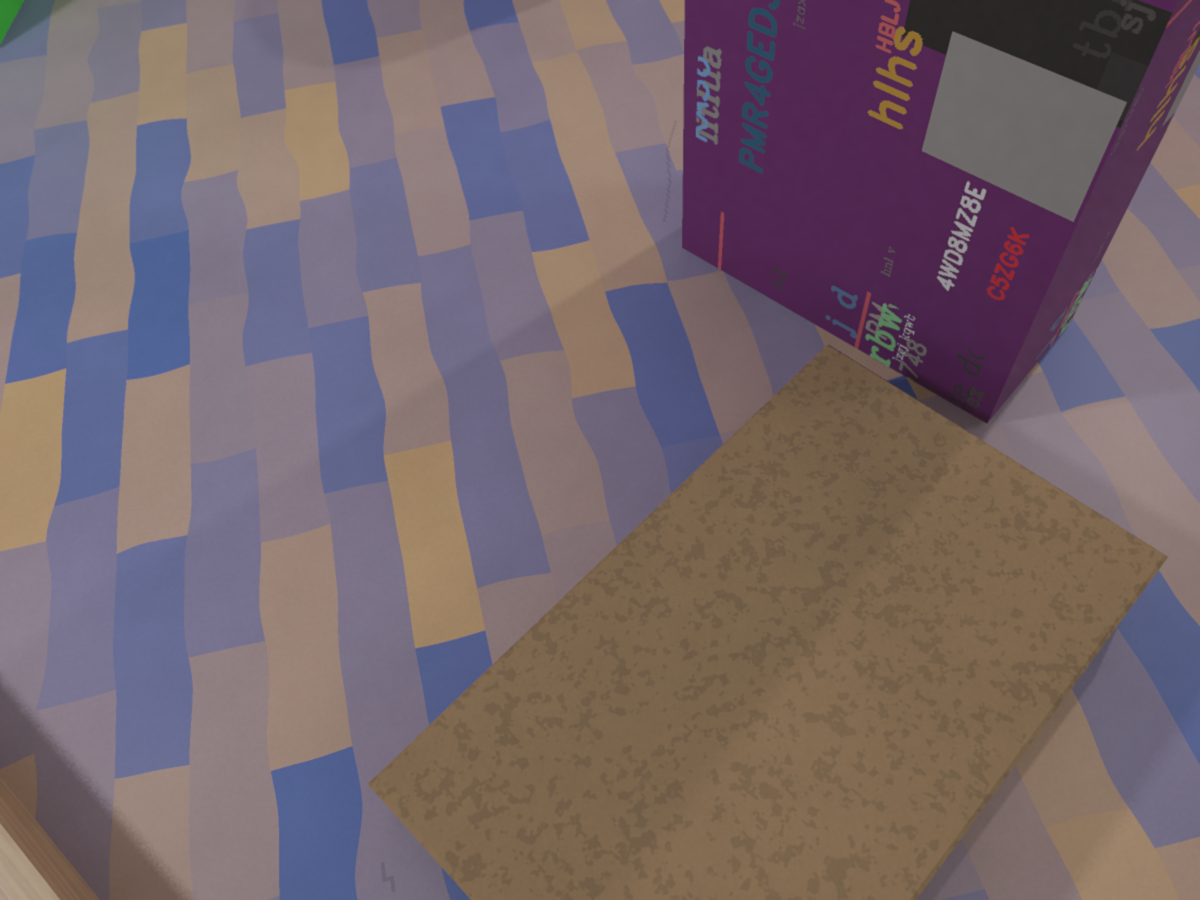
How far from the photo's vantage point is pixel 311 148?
31.2 cm

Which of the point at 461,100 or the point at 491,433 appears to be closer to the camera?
the point at 491,433

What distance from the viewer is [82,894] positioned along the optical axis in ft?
0.61

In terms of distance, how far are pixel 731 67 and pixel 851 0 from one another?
37 millimetres

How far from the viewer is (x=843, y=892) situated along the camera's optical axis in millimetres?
166

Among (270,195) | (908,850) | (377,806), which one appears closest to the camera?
(908,850)

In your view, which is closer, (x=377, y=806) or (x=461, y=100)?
(x=377, y=806)

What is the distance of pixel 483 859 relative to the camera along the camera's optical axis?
0.17m

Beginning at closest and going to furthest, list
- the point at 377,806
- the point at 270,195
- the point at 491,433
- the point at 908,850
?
the point at 908,850 → the point at 377,806 → the point at 491,433 → the point at 270,195

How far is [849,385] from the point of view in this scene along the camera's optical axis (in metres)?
0.22

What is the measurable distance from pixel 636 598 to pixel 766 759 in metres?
0.04

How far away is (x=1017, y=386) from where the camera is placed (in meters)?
0.24

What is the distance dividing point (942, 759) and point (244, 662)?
0.14 m

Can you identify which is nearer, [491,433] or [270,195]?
[491,433]

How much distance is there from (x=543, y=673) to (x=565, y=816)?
0.088 ft

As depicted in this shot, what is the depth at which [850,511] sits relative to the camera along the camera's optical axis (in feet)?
0.68

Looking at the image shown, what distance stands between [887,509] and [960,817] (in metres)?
0.06

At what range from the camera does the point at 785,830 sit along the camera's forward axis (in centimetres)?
17.2

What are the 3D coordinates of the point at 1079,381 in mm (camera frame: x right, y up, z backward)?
(117, 17, -246)

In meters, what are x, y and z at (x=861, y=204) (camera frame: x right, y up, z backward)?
(0.057, 0.054, -0.220)

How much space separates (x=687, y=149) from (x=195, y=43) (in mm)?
200

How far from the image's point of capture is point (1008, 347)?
21.8 centimetres

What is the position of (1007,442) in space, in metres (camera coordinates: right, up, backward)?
(0.096, 0.002, -0.237)
